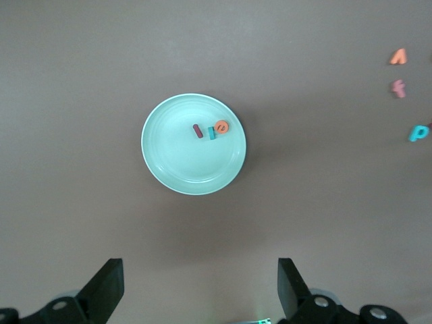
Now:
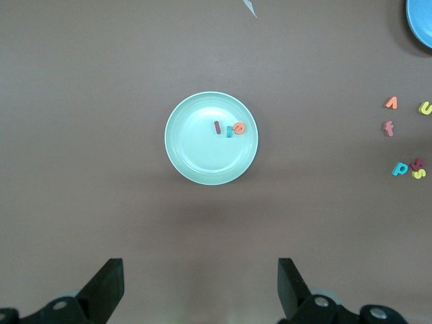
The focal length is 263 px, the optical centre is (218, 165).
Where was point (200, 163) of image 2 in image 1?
[188, 172]
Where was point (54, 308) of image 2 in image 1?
on the gripper
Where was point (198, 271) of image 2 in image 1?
[213, 276]
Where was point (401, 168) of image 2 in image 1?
[420, 131]
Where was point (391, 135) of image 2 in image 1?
[402, 96]
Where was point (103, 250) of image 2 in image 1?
hidden
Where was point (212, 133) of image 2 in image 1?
[194, 138]
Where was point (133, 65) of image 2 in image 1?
[89, 82]
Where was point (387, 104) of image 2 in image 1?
[393, 60]
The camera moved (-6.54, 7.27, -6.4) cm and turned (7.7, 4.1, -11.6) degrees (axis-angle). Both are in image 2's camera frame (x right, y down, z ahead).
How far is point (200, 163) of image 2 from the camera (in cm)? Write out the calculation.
In image 1: (188, 172)
Lens distortion: small
Without the rotation = (188, 172) rotated by (-7.7, -4.1, 11.6) degrees = (164, 199)
Parallax in x = 164 - 200 = -36 px
Pixels from centre = 164 - 218 = -54 px
Depth = (focal length * move right - pixels from centre * move ahead) / parallax = (263 * (-6.54) - (-54) * (-6.4)) / (-36) = (-1720.02 - 345.6) / (-36) = -2065.62 / (-36) = 57.4 cm
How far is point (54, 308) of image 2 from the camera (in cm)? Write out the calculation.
In image 1: it moves with the camera, so can't triangulate
Depth by eye ≈ 10.1 cm
